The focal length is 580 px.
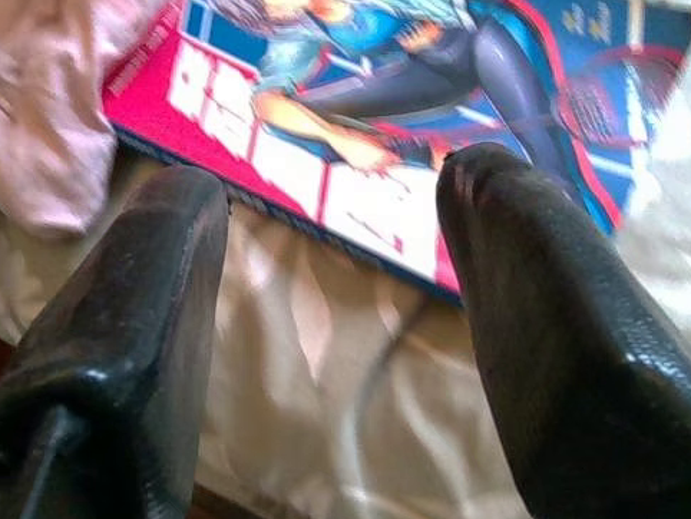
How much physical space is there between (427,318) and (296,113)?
0.10 m

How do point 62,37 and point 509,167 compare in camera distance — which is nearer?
point 509,167

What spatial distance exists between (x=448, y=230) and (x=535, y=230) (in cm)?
3.7

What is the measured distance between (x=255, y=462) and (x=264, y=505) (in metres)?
0.03

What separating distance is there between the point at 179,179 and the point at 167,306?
0.096 feet

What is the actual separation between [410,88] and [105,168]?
0.417 feet

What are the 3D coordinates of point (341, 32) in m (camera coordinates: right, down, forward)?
(-0.002, -0.098, 0.247)

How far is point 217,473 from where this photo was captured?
24.4 centimetres

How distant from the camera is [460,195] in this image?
94 millimetres

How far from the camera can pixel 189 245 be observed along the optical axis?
0.228 feet

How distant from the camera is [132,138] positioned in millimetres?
226

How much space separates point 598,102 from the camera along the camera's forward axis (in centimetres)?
23.0

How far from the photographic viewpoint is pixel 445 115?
231 mm

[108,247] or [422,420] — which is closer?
[108,247]

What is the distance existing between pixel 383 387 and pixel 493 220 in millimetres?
141

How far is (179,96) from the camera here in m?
0.23

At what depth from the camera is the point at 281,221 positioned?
0.22 m

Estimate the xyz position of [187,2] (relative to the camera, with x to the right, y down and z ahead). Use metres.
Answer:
(-0.070, -0.112, 0.248)

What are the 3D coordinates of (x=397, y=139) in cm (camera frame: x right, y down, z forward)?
(2.0, -4.7, 22.8)

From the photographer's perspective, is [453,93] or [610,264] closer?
[610,264]

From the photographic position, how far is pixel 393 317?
213 millimetres
